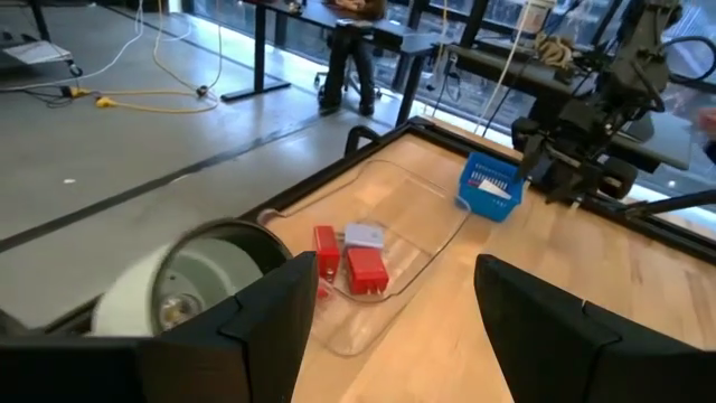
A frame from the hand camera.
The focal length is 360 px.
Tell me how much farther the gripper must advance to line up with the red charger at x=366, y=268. about 315 millimeters
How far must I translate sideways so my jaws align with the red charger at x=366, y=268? left by 5 millimeters
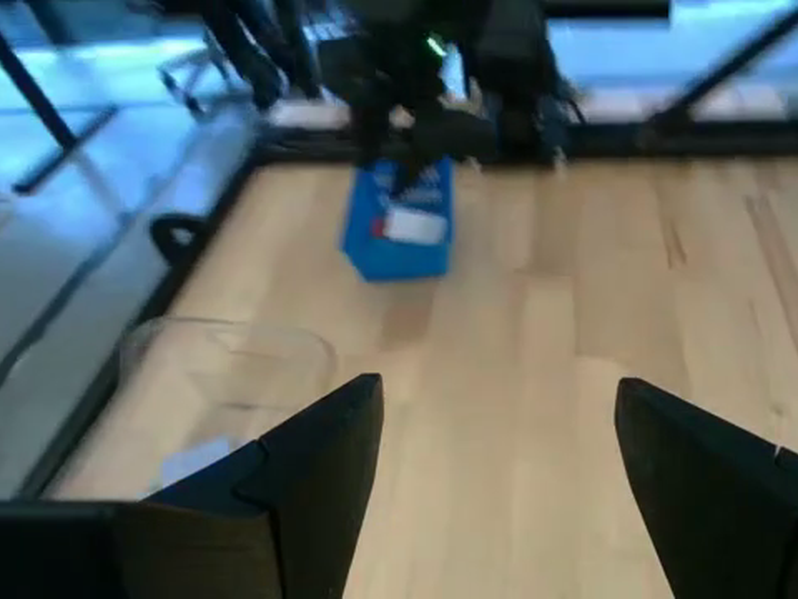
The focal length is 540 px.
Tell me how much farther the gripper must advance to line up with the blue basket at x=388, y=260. about 433 millimeters
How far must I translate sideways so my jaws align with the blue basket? left by 71 millimeters
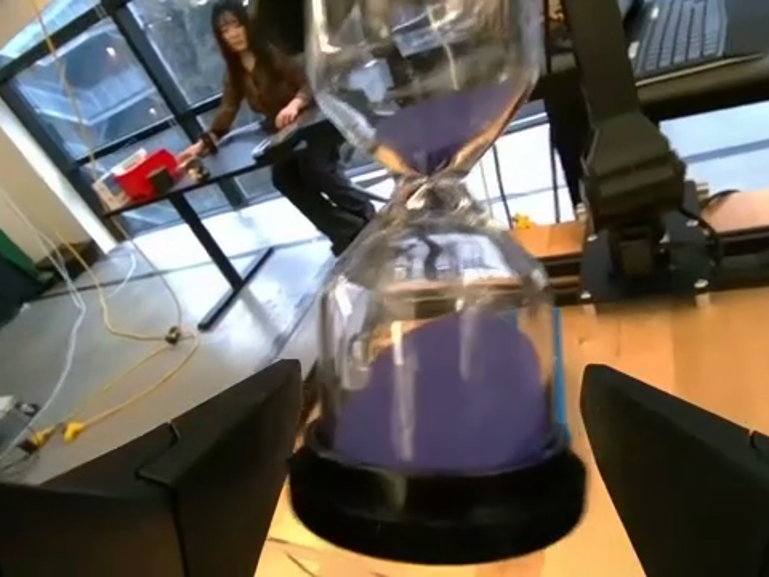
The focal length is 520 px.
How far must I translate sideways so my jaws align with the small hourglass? left by 3 millimeters
